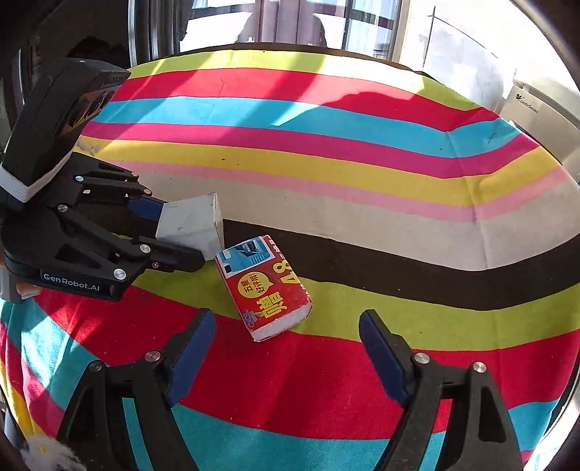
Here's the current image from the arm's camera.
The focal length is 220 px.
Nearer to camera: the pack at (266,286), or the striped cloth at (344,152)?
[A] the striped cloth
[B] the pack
B
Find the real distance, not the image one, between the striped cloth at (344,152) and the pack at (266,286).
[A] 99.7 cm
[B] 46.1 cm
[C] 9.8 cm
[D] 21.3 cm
D
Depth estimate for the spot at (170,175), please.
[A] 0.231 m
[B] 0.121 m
A
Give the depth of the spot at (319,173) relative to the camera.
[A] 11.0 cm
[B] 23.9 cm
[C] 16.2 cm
B
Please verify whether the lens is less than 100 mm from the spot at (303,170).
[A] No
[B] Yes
A
